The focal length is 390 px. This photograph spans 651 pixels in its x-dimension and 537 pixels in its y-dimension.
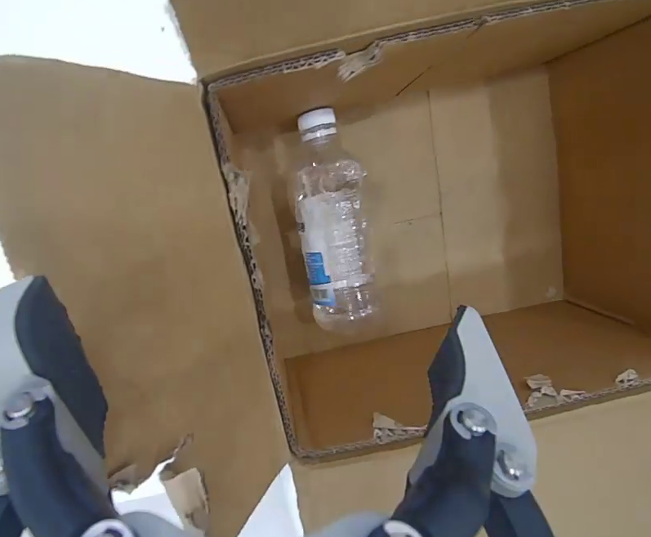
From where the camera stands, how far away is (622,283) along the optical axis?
349mm

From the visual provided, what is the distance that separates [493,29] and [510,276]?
24.7 cm

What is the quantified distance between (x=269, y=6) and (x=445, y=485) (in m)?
0.192

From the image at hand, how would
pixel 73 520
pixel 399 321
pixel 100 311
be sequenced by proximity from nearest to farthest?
1. pixel 73 520
2. pixel 100 311
3. pixel 399 321

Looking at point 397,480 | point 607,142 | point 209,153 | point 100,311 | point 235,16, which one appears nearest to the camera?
point 100,311

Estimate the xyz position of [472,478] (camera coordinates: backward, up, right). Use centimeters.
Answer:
(-8.0, -4.2, 2.9)

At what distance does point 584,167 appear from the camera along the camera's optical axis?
1.212 feet

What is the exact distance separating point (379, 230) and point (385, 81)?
0.458 ft

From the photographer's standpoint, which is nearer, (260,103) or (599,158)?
(260,103)

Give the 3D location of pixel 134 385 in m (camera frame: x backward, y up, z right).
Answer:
(-0.126, -0.041, -0.066)

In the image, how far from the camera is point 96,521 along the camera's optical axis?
56 millimetres

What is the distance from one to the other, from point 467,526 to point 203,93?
21.2 centimetres

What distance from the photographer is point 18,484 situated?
57 millimetres

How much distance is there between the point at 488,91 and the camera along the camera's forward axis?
15.07 inches

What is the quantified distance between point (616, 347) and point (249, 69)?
323 millimetres

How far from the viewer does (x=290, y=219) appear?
37.7cm

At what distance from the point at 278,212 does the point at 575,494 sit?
11.86 inches

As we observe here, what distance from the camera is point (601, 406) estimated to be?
0.869ft

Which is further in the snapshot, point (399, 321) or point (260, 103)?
point (399, 321)

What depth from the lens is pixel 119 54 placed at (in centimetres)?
32.7

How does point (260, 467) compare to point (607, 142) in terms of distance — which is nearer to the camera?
point (260, 467)

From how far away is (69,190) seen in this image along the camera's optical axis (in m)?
0.109

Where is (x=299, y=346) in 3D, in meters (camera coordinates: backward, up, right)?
(-0.397, -0.079, -0.026)
